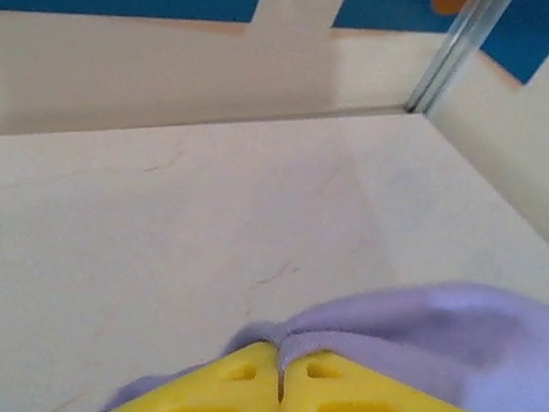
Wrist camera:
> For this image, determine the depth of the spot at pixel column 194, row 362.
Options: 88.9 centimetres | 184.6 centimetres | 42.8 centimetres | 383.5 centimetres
42.8 centimetres
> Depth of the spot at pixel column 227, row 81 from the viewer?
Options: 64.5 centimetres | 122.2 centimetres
64.5 centimetres
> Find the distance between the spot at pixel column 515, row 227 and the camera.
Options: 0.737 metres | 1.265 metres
0.737 metres
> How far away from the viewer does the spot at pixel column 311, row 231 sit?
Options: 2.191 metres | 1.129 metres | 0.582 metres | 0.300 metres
0.582 metres
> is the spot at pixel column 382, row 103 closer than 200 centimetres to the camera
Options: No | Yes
Yes
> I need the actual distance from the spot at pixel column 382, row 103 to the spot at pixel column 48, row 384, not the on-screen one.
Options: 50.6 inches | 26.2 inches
26.2 inches
